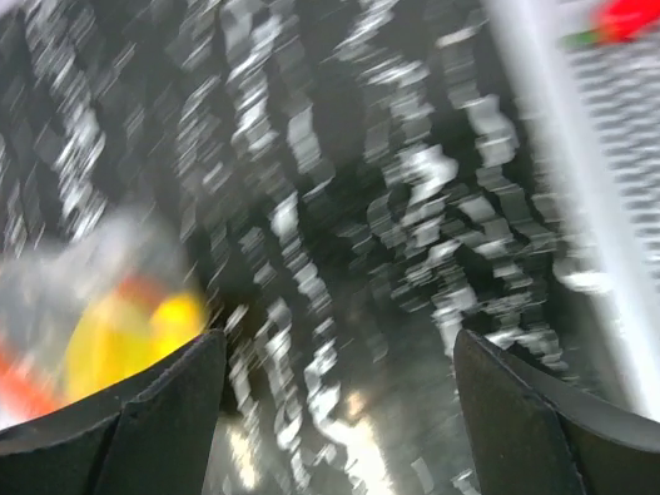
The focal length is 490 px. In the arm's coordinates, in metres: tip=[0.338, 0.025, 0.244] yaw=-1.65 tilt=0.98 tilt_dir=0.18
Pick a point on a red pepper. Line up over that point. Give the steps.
Red pepper: pixel (641, 4)
Spot straight below the gripper: (457, 319)
Gap right in the image ≈ 0.124 m
Gap up in the image ≈ 0.194 m
Image right, in the arm's axes = (cos(yaw), sin(yaw)) = (cos(-1.65), sin(-1.65)) = (-0.079, -0.997)
Image up, in the arm's axes = (-sin(yaw), cos(yaw)) = (0.997, -0.079)
Move = gap right * image right + gap up * image up = 0.124 * (-0.079, -0.997) + 0.194 * (0.997, -0.079) = (0.184, -0.139) m
Goal = tip + move = (0.338, 0.025) + (0.184, -0.139) = (0.522, -0.114) m
Length of the move = sqrt(0.184^2 + (-0.139)^2) = 0.231 m
Lined up before the move (within 0.02 m)? 0.231 >= 0.02, so no
